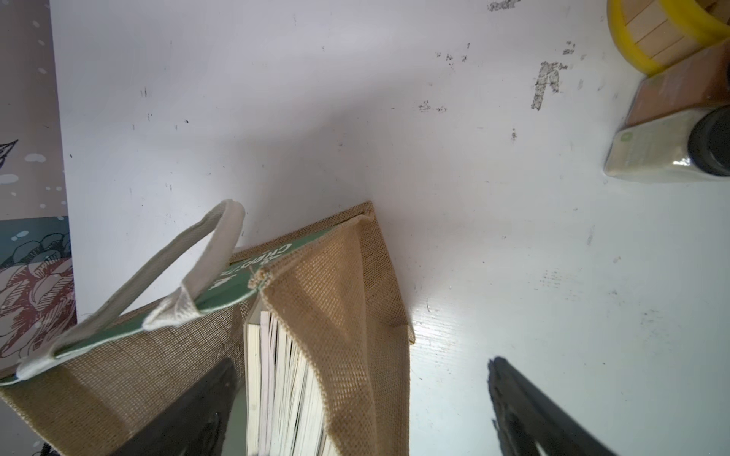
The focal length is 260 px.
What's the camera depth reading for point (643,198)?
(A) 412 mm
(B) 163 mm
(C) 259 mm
C
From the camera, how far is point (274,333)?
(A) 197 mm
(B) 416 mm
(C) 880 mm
A
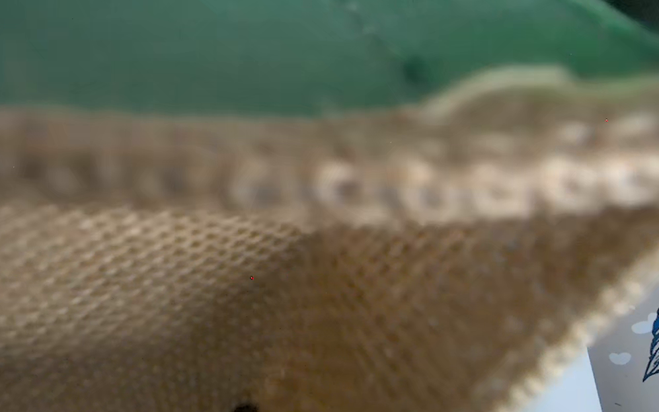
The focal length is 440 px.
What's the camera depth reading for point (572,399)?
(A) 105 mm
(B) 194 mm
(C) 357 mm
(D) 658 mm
D
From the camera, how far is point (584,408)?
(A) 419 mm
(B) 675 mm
B
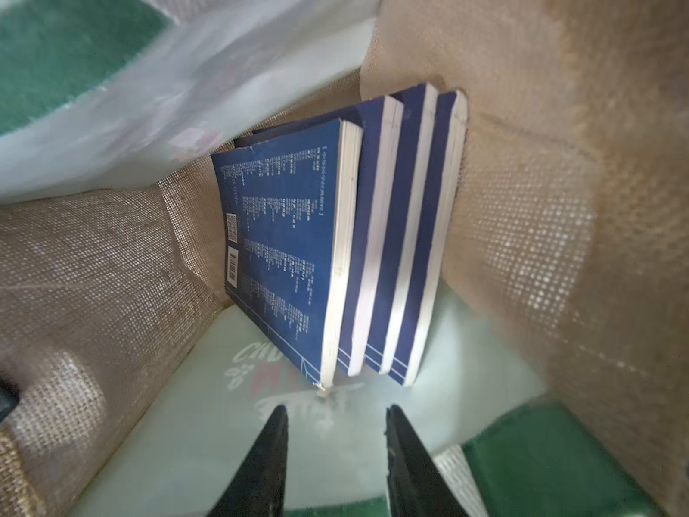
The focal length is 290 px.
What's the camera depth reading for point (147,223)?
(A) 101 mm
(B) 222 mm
B
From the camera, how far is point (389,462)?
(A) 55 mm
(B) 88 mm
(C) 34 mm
B
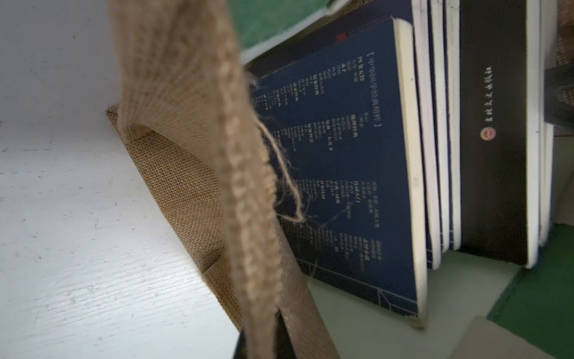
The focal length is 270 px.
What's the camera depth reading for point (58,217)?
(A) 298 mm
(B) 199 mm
B
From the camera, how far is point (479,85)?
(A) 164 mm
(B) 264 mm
A
